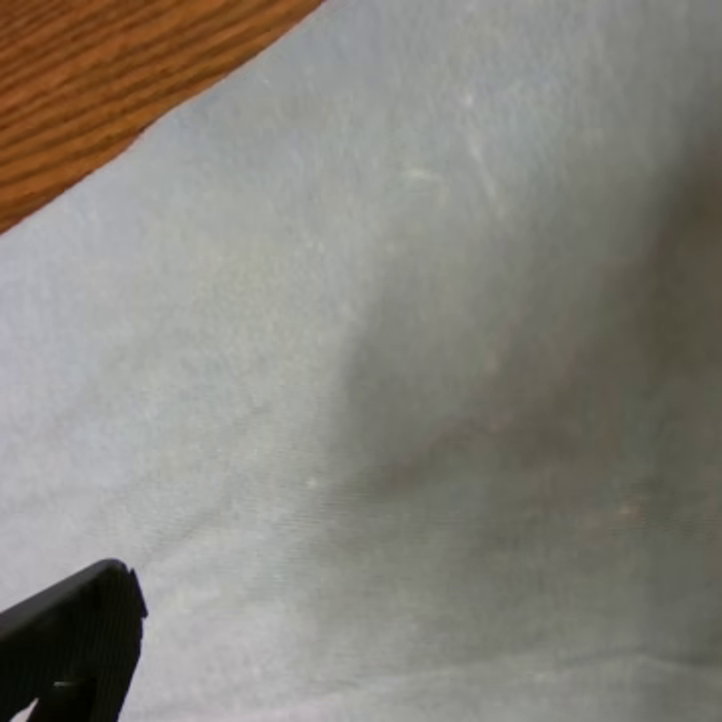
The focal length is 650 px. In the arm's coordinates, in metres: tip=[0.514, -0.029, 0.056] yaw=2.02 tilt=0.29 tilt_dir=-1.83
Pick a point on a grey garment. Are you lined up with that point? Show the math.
Grey garment: at (486, 343)
Where the gripper would land: (500, 450)
Gap right in the picture ≈ -0.003 m
Gap up in the picture ≈ 0.025 m
Picture right, in the arm's axes = (cos(yaw), sin(yaw)) = (cos(2.02), sin(2.02)) = (-0.434, 0.901)
Picture up, in the arm's axes = (-sin(yaw), cos(yaw)) = (-0.901, -0.434)
Move = gap right × picture right + gap up × picture up = -0.003 × (-0.434, 0.901) + 0.025 × (-0.901, -0.434) = (-0.021, -0.014) m
New position = tip + move = (0.514, -0.029) + (-0.021, -0.014) = (0.493, -0.043) m
Length of the move = √((-0.021)² + (-0.014)²) = 0.025 m
Lined up (within 0.02 m)? 0.025 ≥ 0.02, so no
